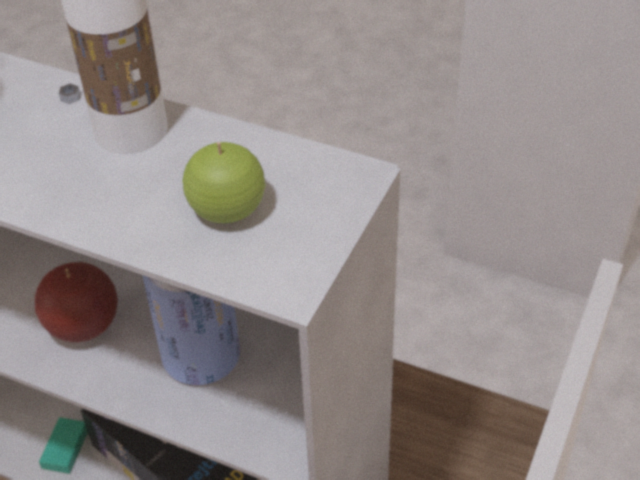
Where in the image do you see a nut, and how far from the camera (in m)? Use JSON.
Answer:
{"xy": [69, 93], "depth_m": 0.868}

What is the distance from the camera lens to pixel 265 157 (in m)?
0.819

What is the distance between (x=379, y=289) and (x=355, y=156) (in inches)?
4.55

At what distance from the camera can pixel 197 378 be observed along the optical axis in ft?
3.061

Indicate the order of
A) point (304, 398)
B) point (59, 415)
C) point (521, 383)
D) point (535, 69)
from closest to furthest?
point (304, 398), point (59, 415), point (535, 69), point (521, 383)

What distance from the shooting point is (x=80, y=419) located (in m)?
1.197

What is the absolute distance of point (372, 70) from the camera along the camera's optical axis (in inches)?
121.35

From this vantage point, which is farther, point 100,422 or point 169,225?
point 100,422

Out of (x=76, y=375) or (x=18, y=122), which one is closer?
(x=18, y=122)

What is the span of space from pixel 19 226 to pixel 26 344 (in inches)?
9.66

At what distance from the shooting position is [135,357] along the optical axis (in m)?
0.971

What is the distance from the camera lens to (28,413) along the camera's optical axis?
1.205m

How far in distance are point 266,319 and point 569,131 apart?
131.3 centimetres

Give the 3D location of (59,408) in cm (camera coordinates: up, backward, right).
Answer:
(-19.7, -120.8, -30.4)

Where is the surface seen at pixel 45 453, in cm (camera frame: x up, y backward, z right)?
(-23.7, -114.6, -30.4)

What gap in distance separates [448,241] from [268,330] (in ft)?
5.172

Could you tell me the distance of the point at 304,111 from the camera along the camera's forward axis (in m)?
2.959

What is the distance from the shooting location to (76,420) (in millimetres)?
1175
